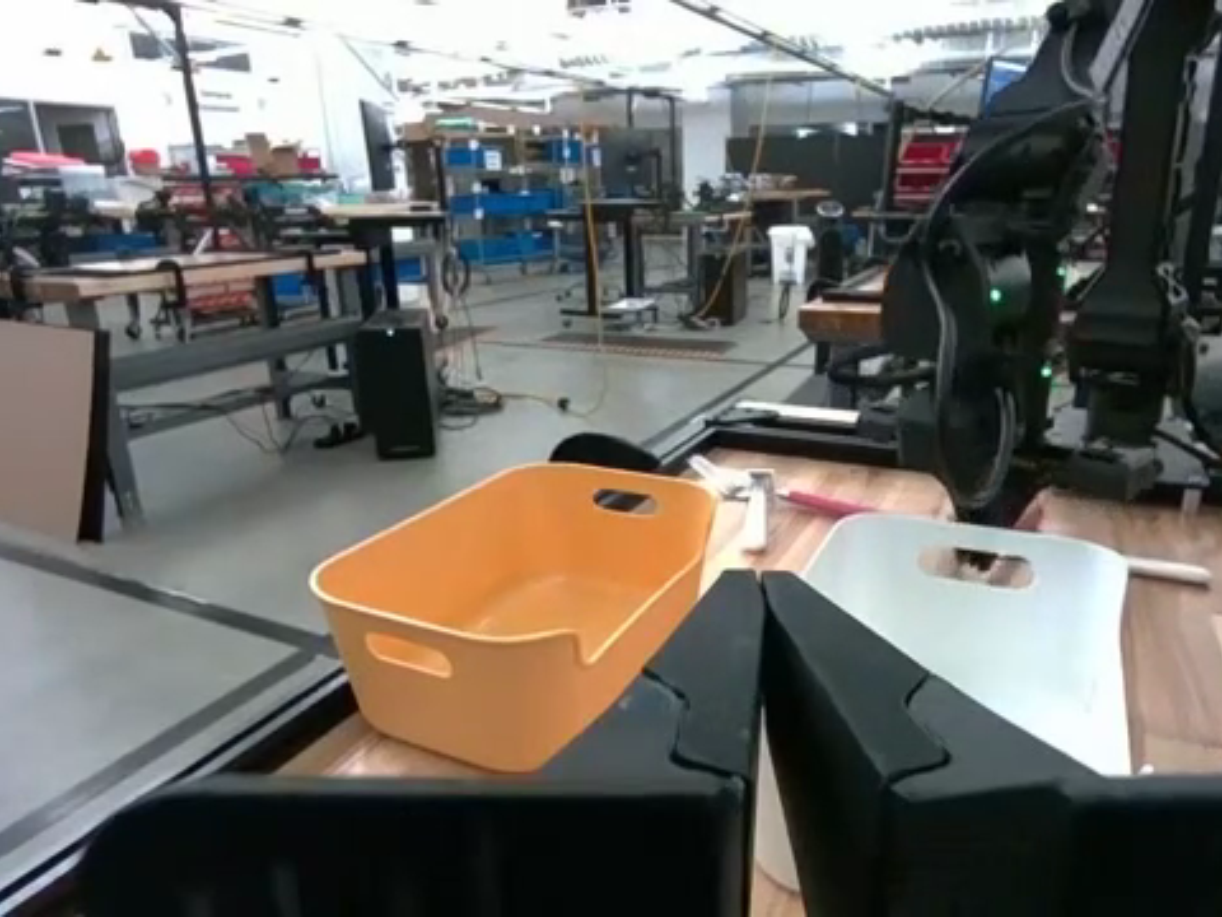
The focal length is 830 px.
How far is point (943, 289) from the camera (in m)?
0.43
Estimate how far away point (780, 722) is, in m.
0.09
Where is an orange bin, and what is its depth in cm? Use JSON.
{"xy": [507, 602], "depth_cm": 51.0}
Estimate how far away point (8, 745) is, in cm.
175.5
